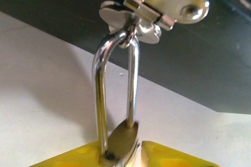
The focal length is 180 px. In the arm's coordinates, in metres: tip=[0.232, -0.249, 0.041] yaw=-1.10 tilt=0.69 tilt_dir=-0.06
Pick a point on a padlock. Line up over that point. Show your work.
Padlock: at (121, 154)
Where the gripper would land: (122, 149)
Error right in the picture ~ -0.005 m
Error up in the picture ~ 0.000 m
Picture right, in the arm's axes = (cos(yaw), sin(yaw)) = (cos(-1.10), sin(-1.10)) = (0.454, -0.891)
Picture up, in the arm's axes = (-sin(yaw), cos(yaw)) = (0.891, 0.454)
Move = error right * picture right + error up * picture up = -0.005 * (0.454, -0.891) + 0.000 * (0.891, 0.454) = (-0.002, 0.004) m
Target = tip + move = (0.232, -0.249) + (-0.002, 0.004) = (0.230, -0.245) m
Distance to move = sqrt((-0.002)**2 + 0.004**2) = 0.004 m
Lined up to begin with (within 0.02 m)? 0.004 < 0.02, so yes
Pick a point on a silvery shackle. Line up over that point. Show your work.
Silvery shackle: at (103, 90)
Where the gripper would land: (122, 149)
Error right in the picture ~ -0.018 m
Error up in the picture ~ 0.028 m
Picture right, in the arm's axes = (cos(yaw), sin(yaw)) = (cos(-1.10), sin(-1.10)) = (0.454, -0.891)
Picture up, in the arm's axes = (-sin(yaw), cos(yaw)) = (0.891, 0.454)
Move = error right * picture right + error up * picture up = -0.018 * (0.454, -0.891) + 0.028 * (0.891, 0.454) = (0.017, 0.029) m
Target = tip + move = (0.232, -0.249) + (0.017, 0.029) = (0.249, -0.220) m
Distance to move = sqrt(0.017**2 + 0.029**2) = 0.034 m
Lined up to begin with (within 0.02 m)? 0.034 >= 0.02, so no
